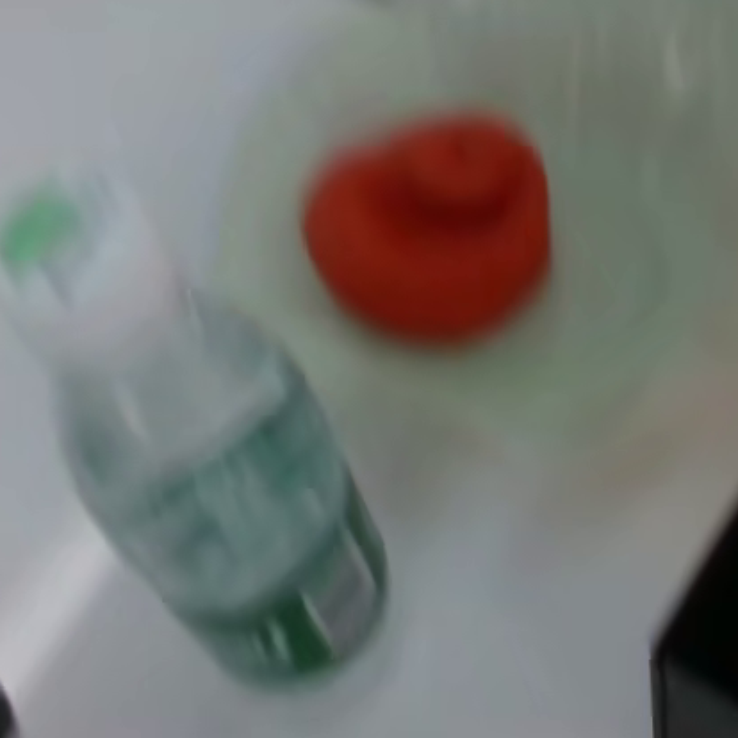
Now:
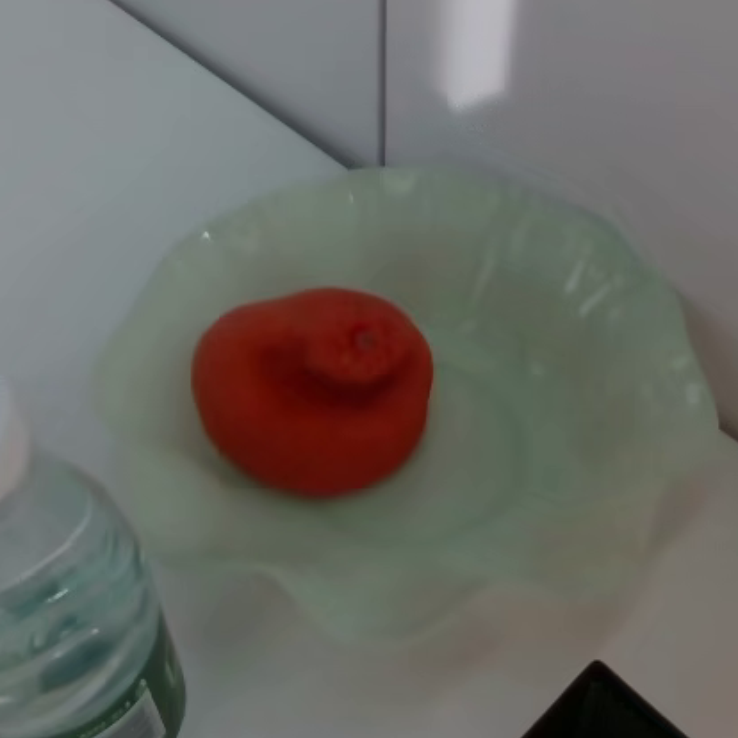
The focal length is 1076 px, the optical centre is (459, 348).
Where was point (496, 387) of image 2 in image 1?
[615, 189]
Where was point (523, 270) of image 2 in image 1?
[615, 56]
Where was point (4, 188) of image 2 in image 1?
[66, 123]
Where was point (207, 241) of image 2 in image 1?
[285, 97]
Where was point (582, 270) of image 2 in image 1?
[679, 37]
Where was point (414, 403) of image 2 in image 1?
[538, 213]
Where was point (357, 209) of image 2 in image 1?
[425, 39]
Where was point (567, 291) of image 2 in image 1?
[668, 65]
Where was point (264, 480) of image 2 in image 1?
[404, 327]
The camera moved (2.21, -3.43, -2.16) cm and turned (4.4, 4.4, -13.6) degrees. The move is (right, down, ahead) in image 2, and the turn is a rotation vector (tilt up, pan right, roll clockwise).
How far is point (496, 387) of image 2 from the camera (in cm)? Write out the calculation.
In image 1: (615, 189)
Lens distortion: small
Without the rotation = (615, 189) rotated by (-4.4, -4.4, 13.6) degrees = (554, 304)
Disparity in y = 304 - 387 = -83 px
Pixels from centre = 304 - 348 = -44 px
Depth = (focal length * move down - pixels from centre * move ahead) / disparity = (1076 * (-3.43) - (-44) * (-2.16)) / (-83) = (-3690.68 - 95.04) / (-83) = -3785.72 / (-83) = 45.6 cm
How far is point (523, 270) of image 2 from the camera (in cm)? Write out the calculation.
In image 1: (615, 56)
Lens distortion: small
Without the rotation = (615, 56) rotated by (-4.4, -4.4, 13.6) degrees = (583, 179)
Disparity in y = 179 - 270 = -91 px
Pixels from centre = 179 - 348 = -169 px
Depth = (focal length * move down - pixels from centre * move ahead) / disparity = (1076 * (-3.43) - (-169) * (-2.16)) / (-91) = (-3690.68 - 365.04) / (-91) = -4055.72 / (-91) = 44.6 cm
